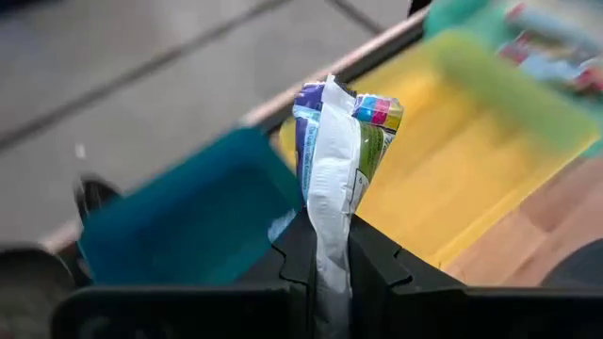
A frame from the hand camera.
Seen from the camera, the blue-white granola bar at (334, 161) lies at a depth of 90 mm.
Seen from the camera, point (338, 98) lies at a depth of 103 mm.
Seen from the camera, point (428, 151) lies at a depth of 373 mm.
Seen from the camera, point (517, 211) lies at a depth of 334 mm.
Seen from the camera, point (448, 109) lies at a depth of 400 mm.
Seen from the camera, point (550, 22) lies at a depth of 440 mm.
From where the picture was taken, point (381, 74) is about 348 mm away.
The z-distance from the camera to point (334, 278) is 79 mm.
